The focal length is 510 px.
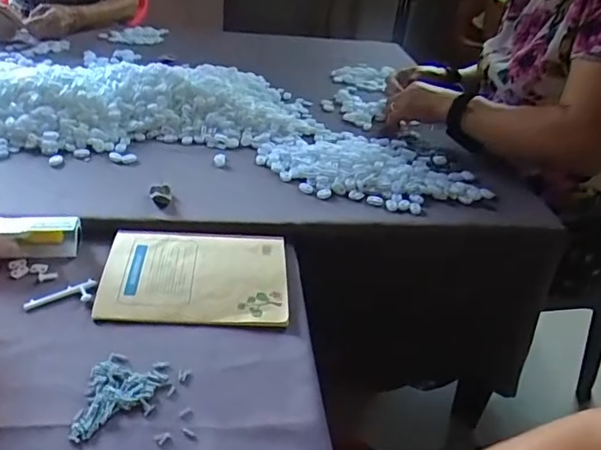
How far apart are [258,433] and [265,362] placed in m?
0.078

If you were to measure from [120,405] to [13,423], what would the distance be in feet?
0.297

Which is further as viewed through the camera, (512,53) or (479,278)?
(512,53)

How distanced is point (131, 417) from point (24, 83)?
66.4cm

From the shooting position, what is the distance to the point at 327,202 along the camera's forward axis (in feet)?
2.448

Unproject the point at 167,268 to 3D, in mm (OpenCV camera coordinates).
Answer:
(-157, 52, 598)

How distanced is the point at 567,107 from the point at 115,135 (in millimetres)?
684

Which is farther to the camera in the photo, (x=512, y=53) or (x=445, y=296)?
(x=512, y=53)

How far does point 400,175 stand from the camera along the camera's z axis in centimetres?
80.5

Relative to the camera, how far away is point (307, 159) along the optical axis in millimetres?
818

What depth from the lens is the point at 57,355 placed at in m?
0.496

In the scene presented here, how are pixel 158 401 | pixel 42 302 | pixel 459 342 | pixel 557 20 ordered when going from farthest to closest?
pixel 459 342, pixel 557 20, pixel 42 302, pixel 158 401

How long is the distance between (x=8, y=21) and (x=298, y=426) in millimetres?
1229

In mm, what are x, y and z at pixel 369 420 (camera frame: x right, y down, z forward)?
(135, 385, 1016)

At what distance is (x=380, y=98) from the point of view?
109.5 cm

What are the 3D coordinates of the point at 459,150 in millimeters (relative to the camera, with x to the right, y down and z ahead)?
(273, -128, 902)

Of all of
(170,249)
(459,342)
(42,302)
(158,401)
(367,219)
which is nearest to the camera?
(158,401)

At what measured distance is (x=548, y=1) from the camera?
90.4cm

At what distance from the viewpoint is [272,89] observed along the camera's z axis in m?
1.054

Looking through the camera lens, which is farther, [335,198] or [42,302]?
[335,198]

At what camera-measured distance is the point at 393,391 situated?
1.063 metres

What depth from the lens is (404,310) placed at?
2.922ft

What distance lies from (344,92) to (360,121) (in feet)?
0.541
